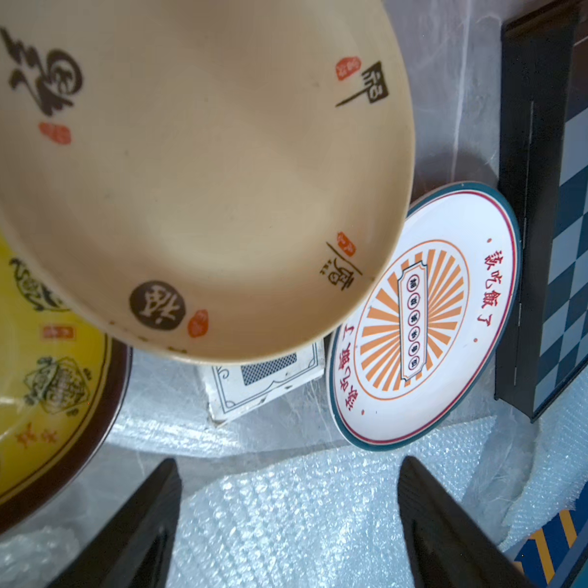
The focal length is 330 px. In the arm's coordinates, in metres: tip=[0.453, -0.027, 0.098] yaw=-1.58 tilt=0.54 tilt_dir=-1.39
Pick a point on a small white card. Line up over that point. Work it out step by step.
Small white card: pixel (241, 388)
Spot straight below the gripper: (223, 367)
Error right in the picture ≈ 0.007 m
Error up in the picture ≈ -0.014 m
Picture right, in the arm's axes = (cos(yaw), sin(yaw)) = (cos(-1.58), sin(-1.58)) = (-0.009, -1.000)
Picture up, in the arm's axes = (-sin(yaw), cos(yaw)) = (1.000, -0.009)
Move = error right · picture right + error up · picture up = 0.007 · (-0.009, -1.000) + (-0.014) · (1.000, -0.009) = (-0.014, -0.007) m
New position = tip + move = (0.453, -0.027) + (-0.014, -0.007) = (0.439, -0.034) m
Distance to move = √((-0.014)² + (-0.007)²) = 0.016 m
Lined up before the move (within 0.02 m)? 0.016 < 0.02, so yes
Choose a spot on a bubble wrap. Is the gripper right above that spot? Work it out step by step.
Bubble wrap: pixel (297, 523)
Spot straight below the gripper: (223, 367)
Error right in the picture ≈ 0.051 m
Error up in the picture ≈ -0.158 m
Picture right, in the arm's axes = (cos(yaw), sin(yaw)) = (cos(-1.58), sin(-1.58)) = (-0.009, -1.000)
Picture up, in the arm's axes = (-sin(yaw), cos(yaw)) = (1.000, -0.009)
Move = error right · picture right + error up · picture up = 0.051 · (-0.009, -1.000) + (-0.158) · (1.000, -0.009) = (-0.158, -0.050) m
New position = tip + move = (0.453, -0.027) + (-0.158, -0.050) = (0.295, -0.077) m
Distance to move = √((-0.158)² + (-0.050)²) = 0.166 m
Lined up (within 0.02 m)? 0.166 ≥ 0.02, so no
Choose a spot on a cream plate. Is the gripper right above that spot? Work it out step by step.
Cream plate: pixel (186, 141)
Spot straight below the gripper: (223, 367)
Error right in the picture ≈ -0.003 m
Error up in the picture ≈ 0.085 m
Picture right, in the arm's axes = (cos(yaw), sin(yaw)) = (cos(-1.58), sin(-1.58)) = (-0.009, -1.000)
Picture up, in the arm's axes = (-sin(yaw), cos(yaw)) = (1.000, -0.009)
Move = error right · picture right + error up · picture up = -0.003 · (-0.009, -1.000) + 0.085 · (1.000, -0.009) = (0.085, 0.002) m
New position = tip + move = (0.453, -0.027) + (0.085, 0.002) = (0.538, -0.025) m
Distance to move = √(0.085² + 0.002²) = 0.085 m
Lined up (within 0.02 m)? 0.085 ≥ 0.02, so no
